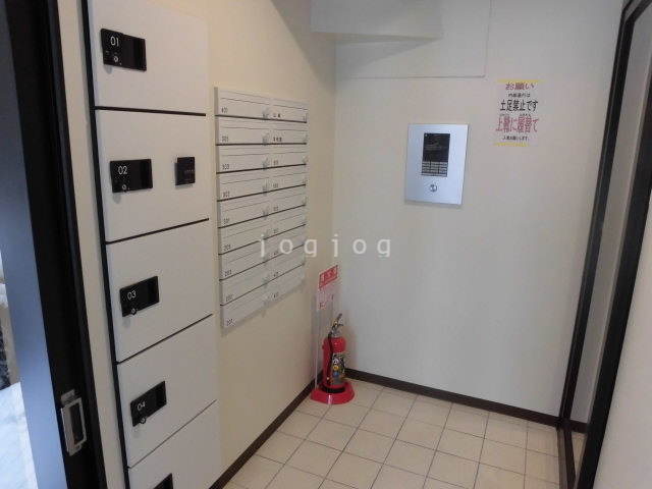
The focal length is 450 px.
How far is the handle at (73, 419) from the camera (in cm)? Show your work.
Endpoints: (69, 391), (77, 452)
Real size ≈ 17.1 cm
Size in the image = √((77 - 69)² + (452 - 391)²) = 62 px
Distance = focal length × real size / size in the image = 450 × 17.1 / 62 = 124.1 cm
